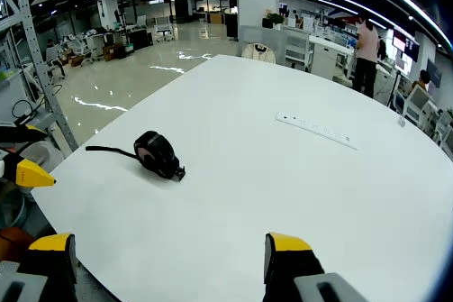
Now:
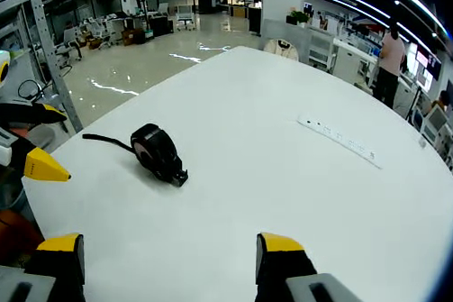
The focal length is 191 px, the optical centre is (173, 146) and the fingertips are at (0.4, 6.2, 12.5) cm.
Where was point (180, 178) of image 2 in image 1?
[179, 174]
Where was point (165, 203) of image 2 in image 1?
[166, 201]
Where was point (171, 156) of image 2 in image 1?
[170, 156]
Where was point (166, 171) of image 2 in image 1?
[166, 169]
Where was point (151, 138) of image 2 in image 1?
[153, 142]
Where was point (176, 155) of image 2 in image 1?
[173, 155]
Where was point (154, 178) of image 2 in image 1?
[156, 178]
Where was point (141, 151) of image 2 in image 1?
[145, 154]
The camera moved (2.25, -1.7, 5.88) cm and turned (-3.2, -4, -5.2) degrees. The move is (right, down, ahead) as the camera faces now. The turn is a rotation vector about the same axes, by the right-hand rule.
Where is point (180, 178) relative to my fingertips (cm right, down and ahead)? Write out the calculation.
Match in image 1: (179, 174)
Lens distortion: small
With the camera's turn undone = (179, 174) rotated by (3.2, 4, 5.2) degrees = (190, 164)
Disparity in y = 164 − 178 = -14 px
Pixels from centre = 164 − 146 = 18 px
Depth = (focal length × move down − pixels from centre × move ahead) ÷ disparity = (191 × (-1.7) − 18 × 5.88) ÷ (-14) = (-324.7 − 105.84) ÷ (-14) = -430.54 ÷ (-14) = 30.8 cm
Right of the camera = (x − centre x) × depth ÷ focal length = (180 − 173) × 30.8 ÷ 191 = 1.1 cm
Down from the camera = (y − centre y) × depth ÷ focal length = (178 − 146) × 30.8 ÷ 191 = 5.2 cm
Offset = (right, down, depth) − fingertips = (1.1, 5.2, 30.8) − (0.4, 6.2, 12.5) = (0.7, -1.0, 18.3) cm
Would the fingertips close on that exact spot? no
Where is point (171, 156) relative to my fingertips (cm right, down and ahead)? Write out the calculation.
Match in image 1: (170, 156)
Lens distortion: small
With the camera's turn undone = (170, 156) rotated by (3.2, 4, 5.2) degrees = (183, 146)
Disparity in x = 183 − 171 = 12 px
Pixels from centre = 183 − 173 = 10 px
Depth = (focal length × move right − pixels from centre × move ahead) ÷ disparity = (191 × 2.25 − 10 × 5.88) ÷ 12 = (429.75 − 58.8) ÷ 12 = 370.95 ÷ 12 = 30.9 cm
Right of the camera = (x − centre x) × depth ÷ focal length = (171 − 173) × 30.9 ÷ 191 = -0.3 cm
Down from the camera = (y − centre y) × depth ÷ focal length = (156 − 146) × 30.9 ÷ 191 = 1.6 cm
Offset = (right, down, depth) − fingertips = (-0.3, 1.6, 30.9) − (0.4, 6.2, 12.5) = (-0.7, -4.6, 18.4) cm
Would the fingertips close on that exact spot? no
